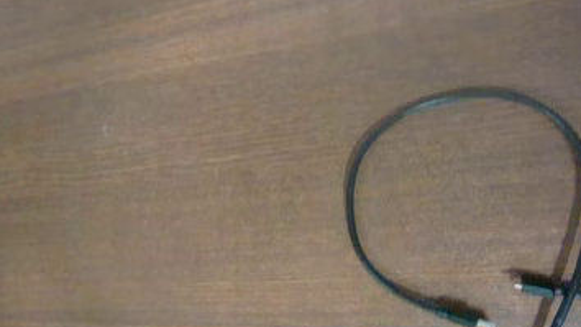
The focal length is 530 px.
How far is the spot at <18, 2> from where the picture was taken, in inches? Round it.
approx. 22 in
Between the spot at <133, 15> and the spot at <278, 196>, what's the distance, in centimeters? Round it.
approx. 24 cm
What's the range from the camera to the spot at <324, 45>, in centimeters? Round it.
approx. 49 cm
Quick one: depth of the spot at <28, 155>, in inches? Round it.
approx. 20 in
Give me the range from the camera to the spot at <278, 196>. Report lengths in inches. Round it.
approx. 18 in
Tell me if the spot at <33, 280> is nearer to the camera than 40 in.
yes
